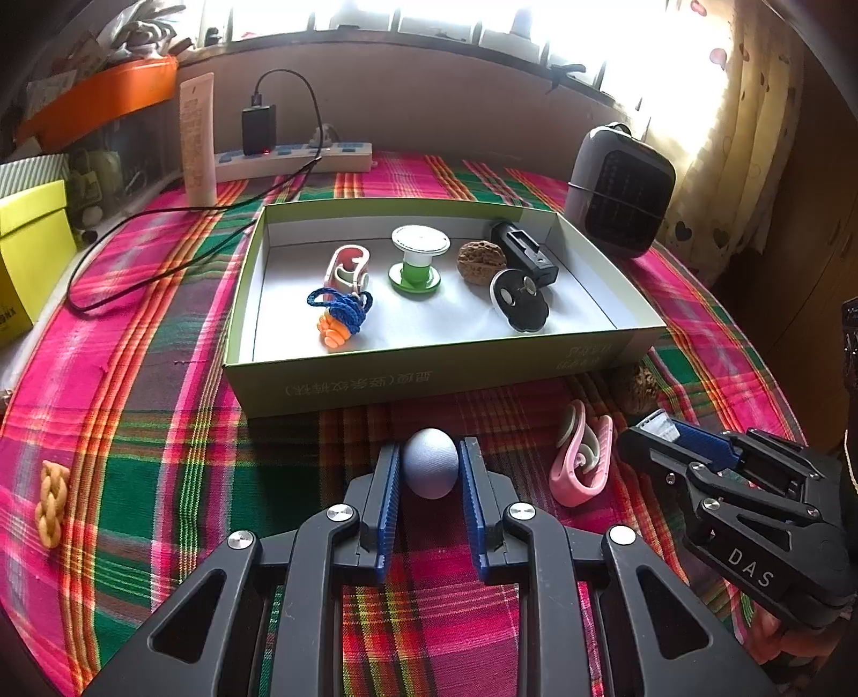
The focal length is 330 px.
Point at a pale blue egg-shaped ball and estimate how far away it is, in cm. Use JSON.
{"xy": [430, 464], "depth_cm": 10.8}
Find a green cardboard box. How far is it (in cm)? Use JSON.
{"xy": [429, 375], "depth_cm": 13.8}
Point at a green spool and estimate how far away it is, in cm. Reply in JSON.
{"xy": [419, 257], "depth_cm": 18.4}
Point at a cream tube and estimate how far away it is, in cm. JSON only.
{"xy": [198, 140], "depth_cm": 20.1}
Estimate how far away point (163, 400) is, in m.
0.124
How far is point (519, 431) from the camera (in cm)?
14.9
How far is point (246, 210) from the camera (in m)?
0.257
